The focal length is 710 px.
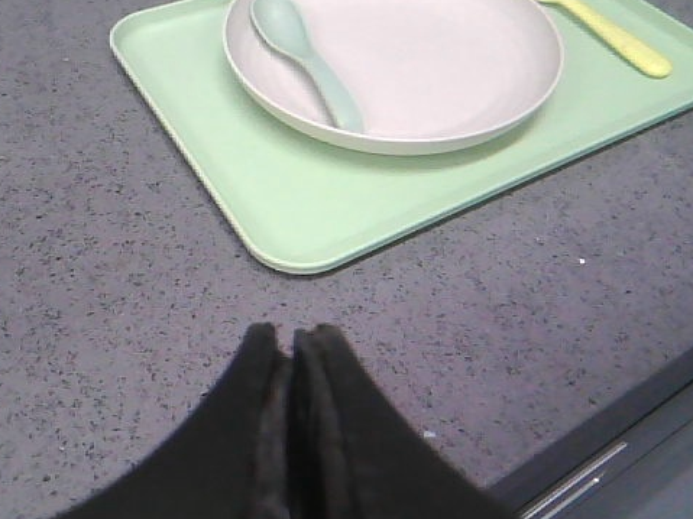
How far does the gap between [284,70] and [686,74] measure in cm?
27.9

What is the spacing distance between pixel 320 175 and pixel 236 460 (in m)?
0.344

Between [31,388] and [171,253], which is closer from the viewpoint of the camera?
[31,388]

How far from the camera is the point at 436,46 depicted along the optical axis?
502mm

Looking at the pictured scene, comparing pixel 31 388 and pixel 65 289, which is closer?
pixel 31 388

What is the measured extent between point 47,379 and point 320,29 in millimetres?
311

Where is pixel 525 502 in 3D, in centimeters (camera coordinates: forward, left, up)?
(30.6, -7.3, -9.9)

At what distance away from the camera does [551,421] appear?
0.330 metres

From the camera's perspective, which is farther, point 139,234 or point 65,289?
point 139,234

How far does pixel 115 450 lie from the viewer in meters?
0.305

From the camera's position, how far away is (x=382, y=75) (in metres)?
0.476

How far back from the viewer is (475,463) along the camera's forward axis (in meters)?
0.314

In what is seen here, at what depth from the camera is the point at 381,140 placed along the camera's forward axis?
0.397 m

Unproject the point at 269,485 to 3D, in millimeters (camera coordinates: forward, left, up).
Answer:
(74, 8, -23)

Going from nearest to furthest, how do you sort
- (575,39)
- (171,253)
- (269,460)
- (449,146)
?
1. (269,460)
2. (171,253)
3. (449,146)
4. (575,39)

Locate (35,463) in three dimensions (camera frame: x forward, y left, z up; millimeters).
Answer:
(298, 130, -85)

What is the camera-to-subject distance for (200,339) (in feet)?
1.122

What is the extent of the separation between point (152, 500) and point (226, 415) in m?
0.020

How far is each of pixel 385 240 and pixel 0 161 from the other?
0.761 ft

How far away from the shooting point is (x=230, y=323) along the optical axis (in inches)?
13.74

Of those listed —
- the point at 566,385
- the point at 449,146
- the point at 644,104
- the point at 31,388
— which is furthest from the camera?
the point at 644,104

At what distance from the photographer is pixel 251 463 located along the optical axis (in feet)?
0.251

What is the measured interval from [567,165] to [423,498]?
1.300 ft
